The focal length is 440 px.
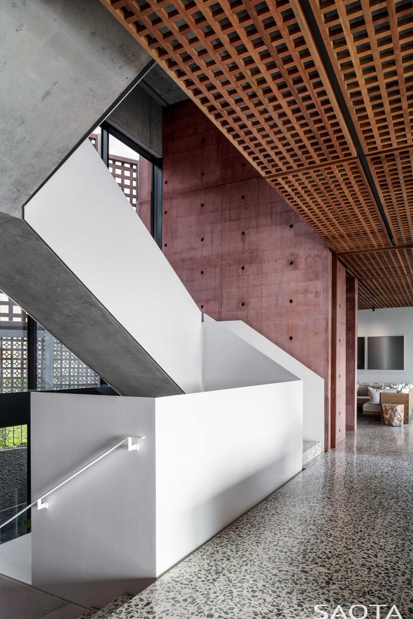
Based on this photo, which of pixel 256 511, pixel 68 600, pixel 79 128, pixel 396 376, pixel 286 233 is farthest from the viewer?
pixel 396 376

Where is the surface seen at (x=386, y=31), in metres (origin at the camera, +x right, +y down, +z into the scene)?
(0.96, -1.49, 2.33)

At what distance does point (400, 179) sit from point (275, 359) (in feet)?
12.6

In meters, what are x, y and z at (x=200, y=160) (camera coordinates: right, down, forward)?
(-0.11, -2.89, 8.43)

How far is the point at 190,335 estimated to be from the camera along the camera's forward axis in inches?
207

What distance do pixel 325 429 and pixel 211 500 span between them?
390 centimetres

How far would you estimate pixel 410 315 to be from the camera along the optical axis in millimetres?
13945

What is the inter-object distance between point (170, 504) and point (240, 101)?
2824 millimetres

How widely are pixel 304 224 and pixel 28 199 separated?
5.37m

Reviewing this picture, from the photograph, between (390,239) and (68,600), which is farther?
(390,239)

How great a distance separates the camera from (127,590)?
9.43ft

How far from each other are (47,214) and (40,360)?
131 inches

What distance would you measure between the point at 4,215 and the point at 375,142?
2793 millimetres

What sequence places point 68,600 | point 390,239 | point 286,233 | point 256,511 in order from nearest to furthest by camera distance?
point 68,600
point 256,511
point 390,239
point 286,233

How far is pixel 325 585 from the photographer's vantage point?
8.89 ft

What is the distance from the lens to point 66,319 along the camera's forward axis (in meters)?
3.46

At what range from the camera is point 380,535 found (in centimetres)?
348

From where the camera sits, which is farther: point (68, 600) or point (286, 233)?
point (286, 233)

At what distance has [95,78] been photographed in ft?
7.77

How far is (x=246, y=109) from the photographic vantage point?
3115 millimetres

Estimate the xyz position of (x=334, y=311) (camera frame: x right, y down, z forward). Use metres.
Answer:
(2.06, 0.04, 7.04)

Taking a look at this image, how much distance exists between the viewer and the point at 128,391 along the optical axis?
15.1ft

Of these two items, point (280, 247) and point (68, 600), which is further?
point (280, 247)
